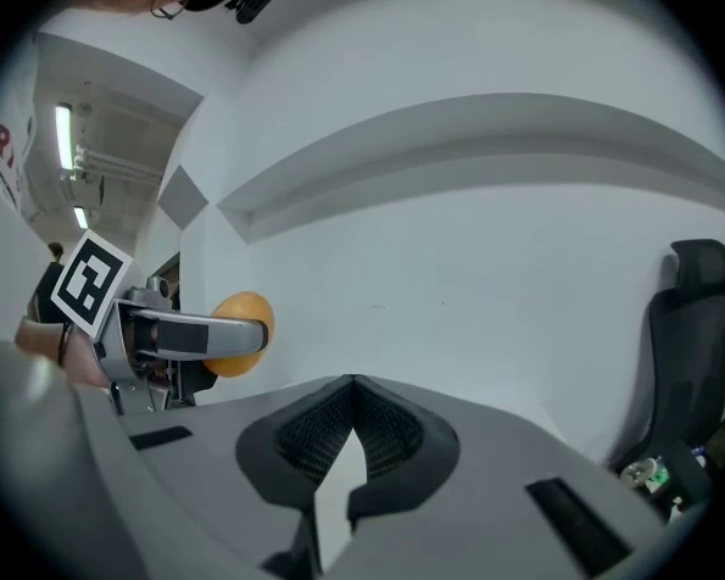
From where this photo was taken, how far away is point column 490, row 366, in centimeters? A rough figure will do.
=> 39cm
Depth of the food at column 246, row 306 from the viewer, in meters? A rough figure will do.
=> 0.14m
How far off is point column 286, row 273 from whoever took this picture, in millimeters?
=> 635mm
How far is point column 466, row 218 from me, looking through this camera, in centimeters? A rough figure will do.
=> 41cm
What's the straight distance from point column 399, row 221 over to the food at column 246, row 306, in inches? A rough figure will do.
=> 17in
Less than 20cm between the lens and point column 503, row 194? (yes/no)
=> no
